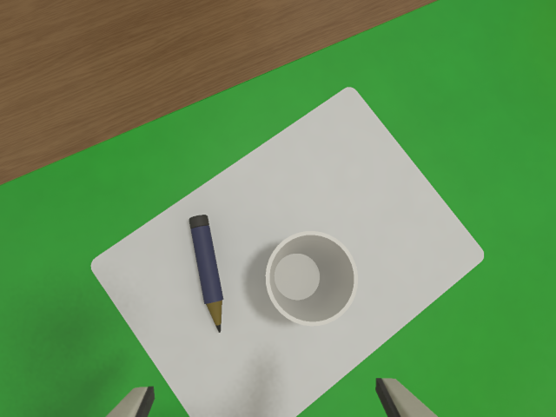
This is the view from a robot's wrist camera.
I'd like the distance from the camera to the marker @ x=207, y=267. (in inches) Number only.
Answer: 13
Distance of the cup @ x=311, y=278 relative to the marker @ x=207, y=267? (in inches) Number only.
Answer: 4
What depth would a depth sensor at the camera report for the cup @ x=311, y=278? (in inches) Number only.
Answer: 14
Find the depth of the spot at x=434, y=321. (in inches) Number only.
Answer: 14
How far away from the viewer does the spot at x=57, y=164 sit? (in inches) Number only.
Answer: 14
